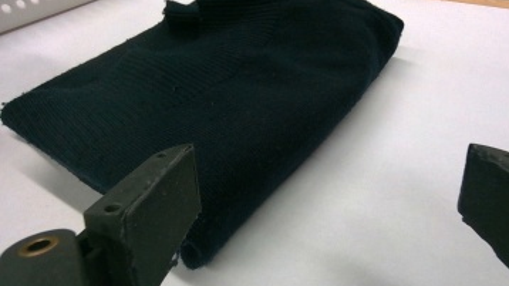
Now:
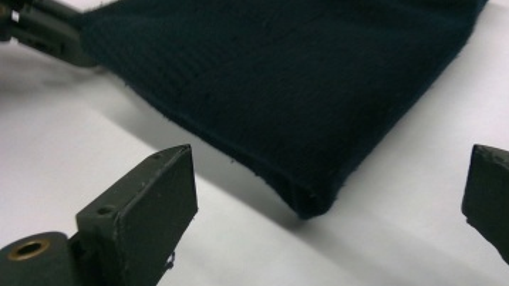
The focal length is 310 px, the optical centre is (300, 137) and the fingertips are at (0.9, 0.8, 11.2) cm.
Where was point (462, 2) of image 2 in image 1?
[353, 63]
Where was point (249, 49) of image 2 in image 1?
[154, 110]
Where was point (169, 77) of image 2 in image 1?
[73, 143]
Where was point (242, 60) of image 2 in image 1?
[144, 121]
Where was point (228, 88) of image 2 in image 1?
[122, 149]
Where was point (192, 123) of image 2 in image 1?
[92, 182]
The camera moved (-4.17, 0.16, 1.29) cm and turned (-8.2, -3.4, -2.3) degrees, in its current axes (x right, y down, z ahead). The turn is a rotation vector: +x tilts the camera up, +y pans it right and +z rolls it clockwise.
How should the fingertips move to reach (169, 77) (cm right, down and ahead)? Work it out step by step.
In image 1: (73, 143)
Lens distortion: small
Without the rotation = (73, 143) rotated by (8.2, 3.4, 2.3) degrees = (99, 91)
Shift in x = 99 − 169 = -70 px
Pixels from centre = 99 − 300 = -201 px
Depth = (focal length × move right − pixels from centre × move ahead) ÷ shift = (310 × (-4.17) − (-201) × 1.29) ÷ (-70) = (-1292.7 − (-259.29)) ÷ (-70) = -1033.41 ÷ (-70) = 14.8 cm
Right of the camera = (x − centre x) × depth ÷ focal length = (169 − 300) × 14.8 ÷ 310 = -6.3 cm
Down from the camera = (y − centre y) × depth ÷ focal length = (77 − 137) × 14.8 ÷ 310 = -2.9 cm
From the fingertips = (right, down, depth) − fingertips = (-6.3, -2.9, 14.8) − (0.9, 0.8, 11.2) = (-7.2, -3.7, 3.6) cm
Between the fingers? no
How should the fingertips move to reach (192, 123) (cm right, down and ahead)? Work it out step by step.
In image 1: (92, 182)
Lens distortion: small
Without the rotation = (92, 182) rotated by (8.2, 3.4, 2.3) degrees = (119, 129)
Shift in x = 119 − 192 = -73 px
Pixels from centre = 119 − 300 = -181 px
Depth = (focal length × move right − pixels from centre × move ahead) ÷ shift = (310 × (-4.17) − (-181) × 1.29) ÷ (-73) = (-1292.7 − (-233.49)) ÷ (-73) = -1059.21 ÷ (-73) = 14.5 cm
Right of the camera = (x − centre x) × depth ÷ focal length = (192 − 300) × 14.5 ÷ 310 = -5.1 cm
Down from the camera = (y − centre y) × depth ÷ focal length = (123 − 137) × 14.5 ÷ 310 = -0.7 cm
From the fingertips = (right, down, depth) − fingertips = (-5.1, -0.7, 14.5) − (0.9, 0.8, 11.2) = (-6.0, -1.5, 3.3) cm
Between the fingers? no
